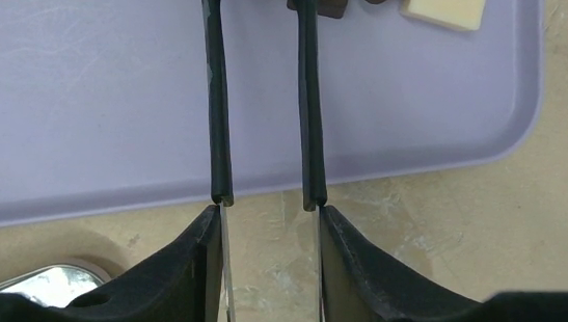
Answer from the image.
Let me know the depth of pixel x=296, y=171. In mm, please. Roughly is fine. 222
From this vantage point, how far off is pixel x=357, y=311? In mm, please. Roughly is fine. 72
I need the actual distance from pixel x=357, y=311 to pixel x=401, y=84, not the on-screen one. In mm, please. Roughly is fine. 172
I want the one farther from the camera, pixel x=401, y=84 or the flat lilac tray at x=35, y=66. pixel x=401, y=84
